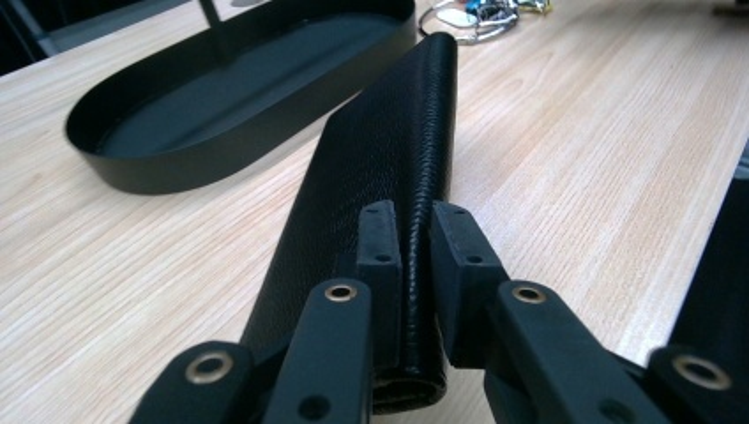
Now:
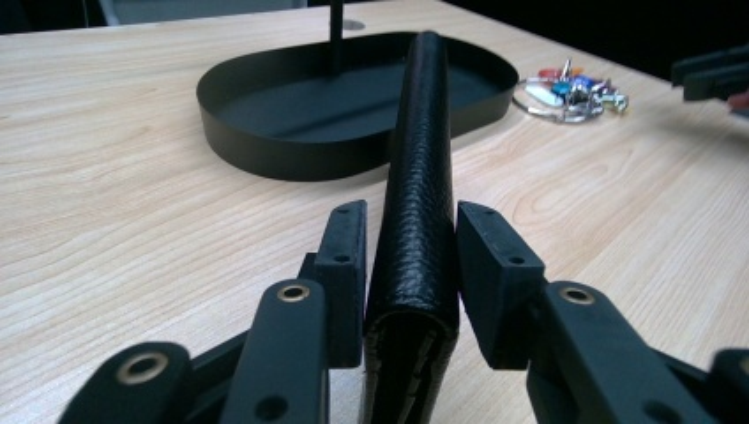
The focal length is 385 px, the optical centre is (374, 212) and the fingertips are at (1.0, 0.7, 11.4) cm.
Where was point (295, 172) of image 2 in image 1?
[188, 179]
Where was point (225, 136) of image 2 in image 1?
[110, 167]
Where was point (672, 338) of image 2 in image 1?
[575, 258]
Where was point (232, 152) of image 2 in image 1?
[119, 180]
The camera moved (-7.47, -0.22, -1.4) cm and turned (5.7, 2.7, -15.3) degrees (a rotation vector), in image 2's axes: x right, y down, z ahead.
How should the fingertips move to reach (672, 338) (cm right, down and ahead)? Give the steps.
Same point in image 1: (575, 258)
Lens distortion: small
Without the rotation = (575, 258) rotated by (-5.7, -2.7, 15.3) degrees = (533, 345)
Parallax in x = 533 − 672 = -139 px
Pixels from centre = 533 − 374 = 159 px
Depth = (focal length × move right − pixels from centre × move ahead) ÷ parallax = (385 × (-7.47) − 159 × (-1.4)) ÷ (-139) = (-2875.95 − (-222.6)) ÷ (-139) = -2653.35 ÷ (-139) = 19.1 cm
Right of the camera = (x − centre x) × depth ÷ focal length = (672 − 374) × 19.1 ÷ 385 = 14.8 cm
Down from the camera = (y − centre y) × depth ÷ focal length = (338 − 212) × 19.1 ÷ 385 = 6.3 cm
From the fingertips = (right, down, depth) − fingertips = (14.8, 6.3, 19.1) − (1.0, 0.7, 11.4) = (13.8, 5.6, 7.7) cm
Would closing now pinch that exact spot? no
